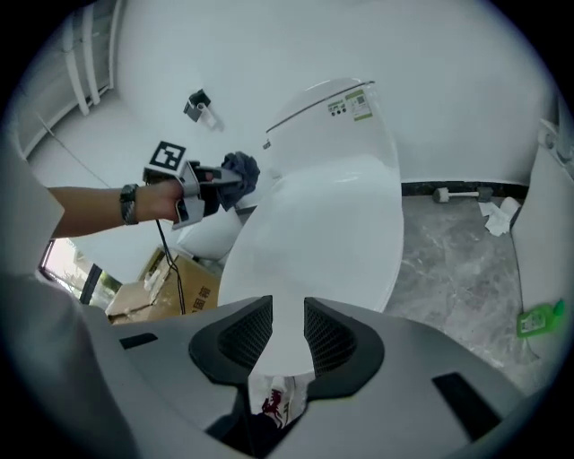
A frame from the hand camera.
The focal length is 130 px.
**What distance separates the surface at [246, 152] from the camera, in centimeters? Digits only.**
86.7

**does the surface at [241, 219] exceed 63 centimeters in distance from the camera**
Yes.

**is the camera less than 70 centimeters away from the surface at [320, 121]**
Yes.

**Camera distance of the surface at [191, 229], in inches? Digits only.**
38.5

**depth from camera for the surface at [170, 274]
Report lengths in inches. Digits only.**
21.0

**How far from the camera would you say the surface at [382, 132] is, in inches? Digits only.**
9.9

